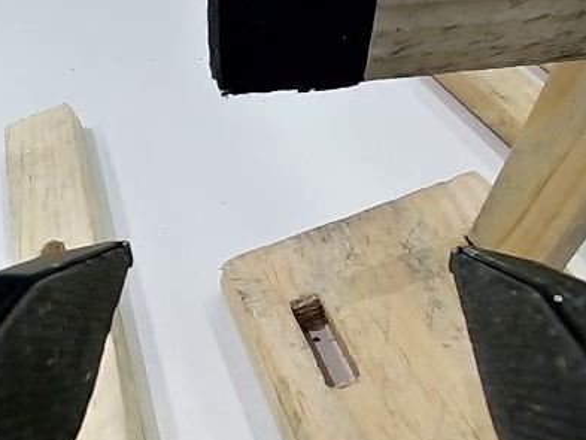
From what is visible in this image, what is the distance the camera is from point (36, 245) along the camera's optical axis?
0.207m

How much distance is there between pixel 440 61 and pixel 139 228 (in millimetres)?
179

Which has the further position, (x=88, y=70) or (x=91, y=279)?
(x=88, y=70)

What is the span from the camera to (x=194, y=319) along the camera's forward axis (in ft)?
0.684

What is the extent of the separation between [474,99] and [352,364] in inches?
7.68

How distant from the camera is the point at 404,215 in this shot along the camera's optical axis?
21.1 centimetres

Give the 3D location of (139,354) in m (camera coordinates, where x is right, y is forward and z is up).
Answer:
(-0.068, 0.199, -0.059)

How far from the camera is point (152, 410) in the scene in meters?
0.185

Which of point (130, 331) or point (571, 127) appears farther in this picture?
point (130, 331)

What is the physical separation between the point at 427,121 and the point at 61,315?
258 millimetres

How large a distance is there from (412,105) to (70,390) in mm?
270

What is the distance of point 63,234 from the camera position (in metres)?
0.210

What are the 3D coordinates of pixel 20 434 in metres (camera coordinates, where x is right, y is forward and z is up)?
(-0.038, 0.063, -0.030)

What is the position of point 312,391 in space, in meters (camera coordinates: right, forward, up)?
(0.007, 0.164, -0.063)

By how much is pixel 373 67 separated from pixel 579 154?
0.302 feet

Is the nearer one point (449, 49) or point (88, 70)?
point (449, 49)

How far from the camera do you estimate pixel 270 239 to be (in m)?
0.233

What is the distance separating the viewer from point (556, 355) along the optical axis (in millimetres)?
62

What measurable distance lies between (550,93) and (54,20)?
13.61 inches

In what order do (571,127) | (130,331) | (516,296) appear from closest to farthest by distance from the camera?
(516,296)
(571,127)
(130,331)

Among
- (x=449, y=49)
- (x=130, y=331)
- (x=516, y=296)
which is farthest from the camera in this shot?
(x=130, y=331)

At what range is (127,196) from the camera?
0.822ft

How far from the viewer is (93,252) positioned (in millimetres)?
86
